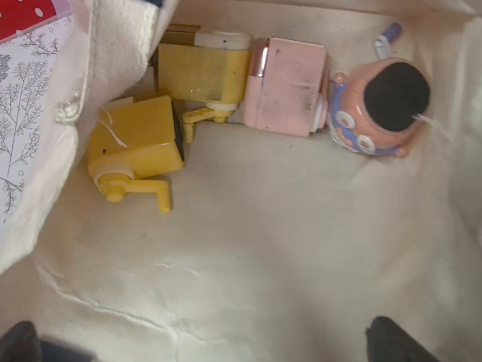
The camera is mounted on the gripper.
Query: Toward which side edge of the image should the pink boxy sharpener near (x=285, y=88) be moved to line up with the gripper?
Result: left
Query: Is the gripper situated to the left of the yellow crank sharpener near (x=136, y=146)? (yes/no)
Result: No
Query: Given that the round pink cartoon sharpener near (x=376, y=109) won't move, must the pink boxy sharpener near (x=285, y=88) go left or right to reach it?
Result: right
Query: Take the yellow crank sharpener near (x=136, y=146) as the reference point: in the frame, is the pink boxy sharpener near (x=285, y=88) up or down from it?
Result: up
